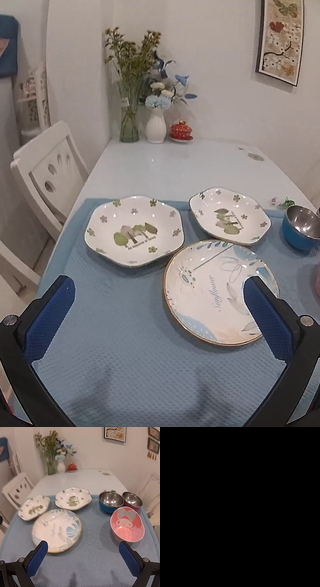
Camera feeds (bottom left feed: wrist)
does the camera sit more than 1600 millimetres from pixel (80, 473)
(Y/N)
N.
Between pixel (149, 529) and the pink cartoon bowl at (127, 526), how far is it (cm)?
About 14.8 centimetres.
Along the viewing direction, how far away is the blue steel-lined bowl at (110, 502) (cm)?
About 39.5 centimetres.
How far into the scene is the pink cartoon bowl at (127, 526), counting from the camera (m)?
About 0.293 metres.
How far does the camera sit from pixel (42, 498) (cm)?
About 43.0 centimetres.
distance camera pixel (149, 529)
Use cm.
About 29.3 centimetres.
